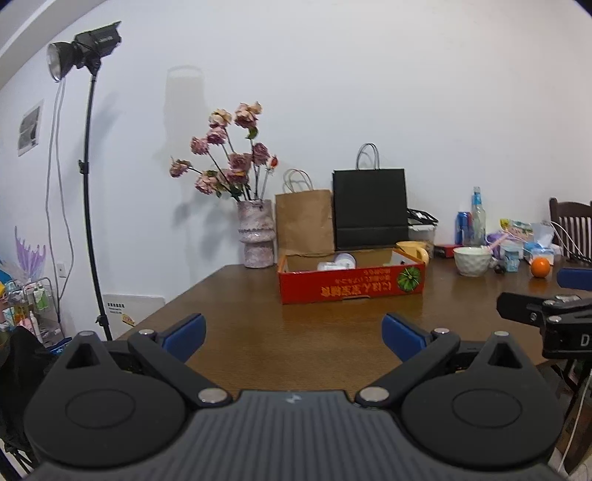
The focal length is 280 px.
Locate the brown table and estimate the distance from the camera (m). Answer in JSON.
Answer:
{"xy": [296, 333], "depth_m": 0.445}

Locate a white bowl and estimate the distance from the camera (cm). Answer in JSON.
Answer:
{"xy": [471, 261], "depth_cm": 62.6}

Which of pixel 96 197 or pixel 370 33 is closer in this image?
pixel 370 33

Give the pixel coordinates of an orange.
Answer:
(539, 267)

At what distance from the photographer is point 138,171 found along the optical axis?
1080 mm

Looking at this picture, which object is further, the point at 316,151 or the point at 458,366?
the point at 316,151

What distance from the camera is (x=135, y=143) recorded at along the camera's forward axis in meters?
1.062

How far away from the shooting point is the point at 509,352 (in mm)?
68

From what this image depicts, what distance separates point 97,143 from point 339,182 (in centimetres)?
122.3

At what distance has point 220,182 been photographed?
36.66 inches

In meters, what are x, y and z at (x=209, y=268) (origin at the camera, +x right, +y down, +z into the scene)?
(-0.360, 0.088, 1.111)

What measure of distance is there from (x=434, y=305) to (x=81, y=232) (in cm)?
159.5

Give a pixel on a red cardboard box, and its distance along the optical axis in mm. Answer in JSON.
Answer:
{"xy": [350, 287], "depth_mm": 574}

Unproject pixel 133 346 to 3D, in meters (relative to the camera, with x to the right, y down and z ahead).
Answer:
(-0.055, 0.034, 0.078)

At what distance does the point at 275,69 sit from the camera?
3.136ft

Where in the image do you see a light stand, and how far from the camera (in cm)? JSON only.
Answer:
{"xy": [87, 184], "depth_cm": 76.3}

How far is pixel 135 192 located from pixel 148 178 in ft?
0.315

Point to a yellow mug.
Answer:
(414, 250)

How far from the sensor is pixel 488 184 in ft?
3.050

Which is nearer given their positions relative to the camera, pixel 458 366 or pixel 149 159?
pixel 458 366

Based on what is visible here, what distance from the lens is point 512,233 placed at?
856mm

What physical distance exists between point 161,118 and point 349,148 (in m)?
0.828

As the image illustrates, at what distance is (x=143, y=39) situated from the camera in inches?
38.32
